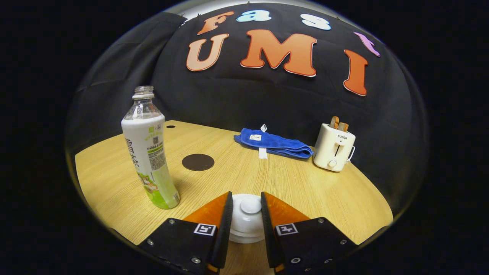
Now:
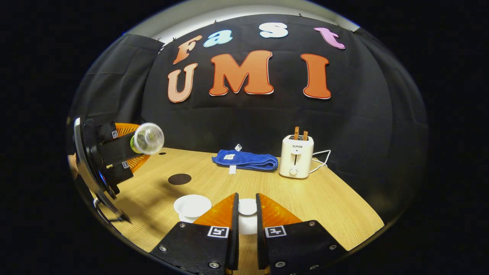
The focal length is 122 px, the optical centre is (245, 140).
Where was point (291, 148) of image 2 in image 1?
[336, 137]
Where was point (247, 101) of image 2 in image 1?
[284, 80]
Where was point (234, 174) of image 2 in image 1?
[266, 160]
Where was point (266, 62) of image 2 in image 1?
[310, 46]
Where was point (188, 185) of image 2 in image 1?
[213, 170]
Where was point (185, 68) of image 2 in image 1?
[213, 38]
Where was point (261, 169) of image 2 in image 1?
[295, 157]
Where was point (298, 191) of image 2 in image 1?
[336, 184]
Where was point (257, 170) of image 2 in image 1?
[291, 157]
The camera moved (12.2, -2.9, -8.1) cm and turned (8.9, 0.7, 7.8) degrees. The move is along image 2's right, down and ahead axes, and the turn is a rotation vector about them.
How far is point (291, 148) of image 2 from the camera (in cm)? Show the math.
Same point in image 1: (336, 137)
Lens distortion: too large to triangulate
Depth: about 38.9 cm
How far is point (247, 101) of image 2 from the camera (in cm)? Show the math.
Same point in image 1: (284, 80)
Lens distortion: too large to triangulate
Depth: about 57.2 cm
